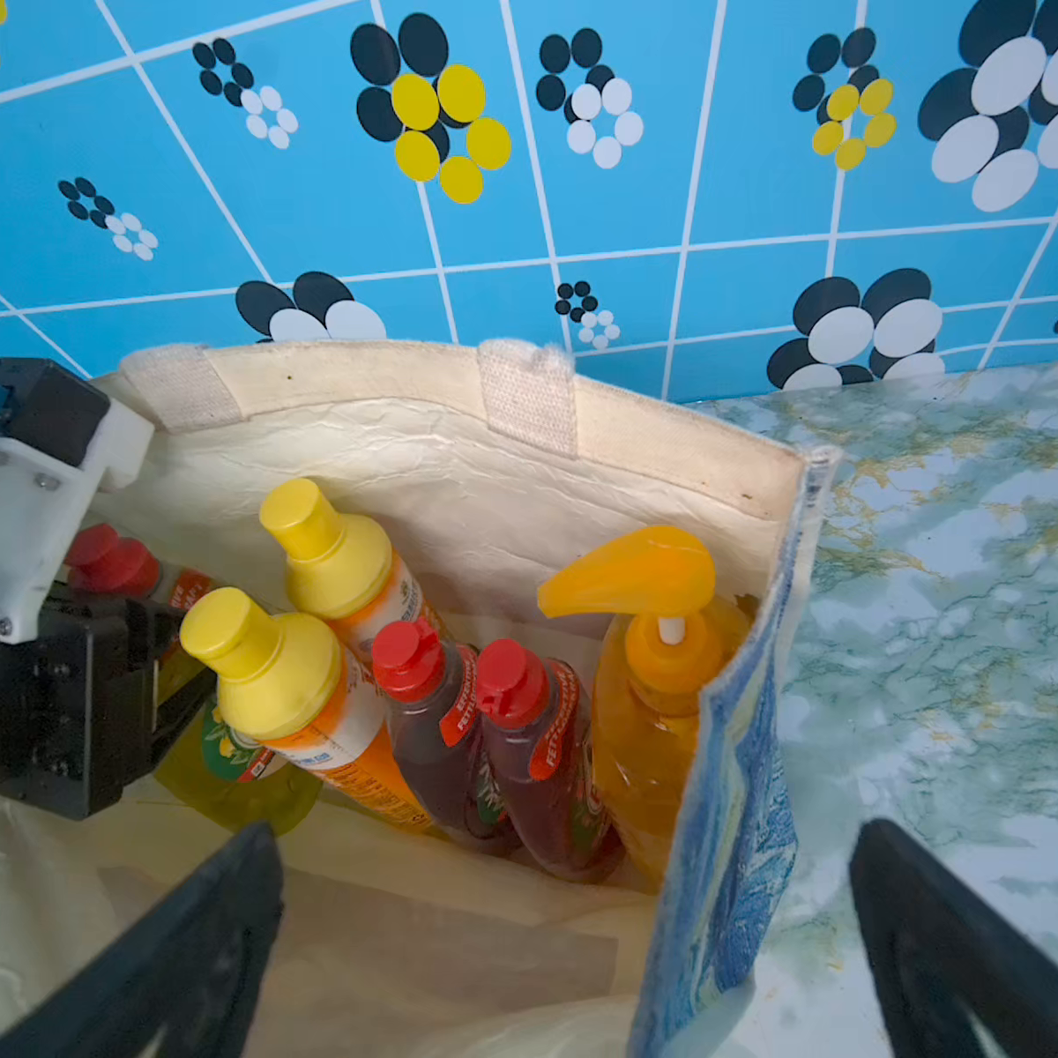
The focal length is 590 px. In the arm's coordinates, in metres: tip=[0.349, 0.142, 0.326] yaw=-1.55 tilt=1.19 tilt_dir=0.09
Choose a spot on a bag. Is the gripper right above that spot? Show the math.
Bag: pixel (452, 439)
Spot straight below the gripper: (648, 1010)
Offset right in the picture ≈ -0.056 m
Offset up in the picture ≈ 0.166 m
Picture right, in the arm's axes = (cos(yaw), sin(yaw)) = (cos(-1.55), sin(-1.55)) = (0.021, -1.000)
Picture up, in the arm's axes = (-sin(yaw), cos(yaw)) = (1.000, 0.021)
Move = offset right * picture right + offset up * picture up = -0.056 * (0.021, -1.000) + 0.166 * (1.000, 0.021) = (0.165, 0.059) m
New position = tip + move = (0.349, 0.142) + (0.165, 0.059) = (0.514, 0.201) m
Length of the move = sqrt(0.165^2 + 0.059^2) = 0.175 m
Lined up (within 0.02 m)? 0.175 >= 0.02, so no
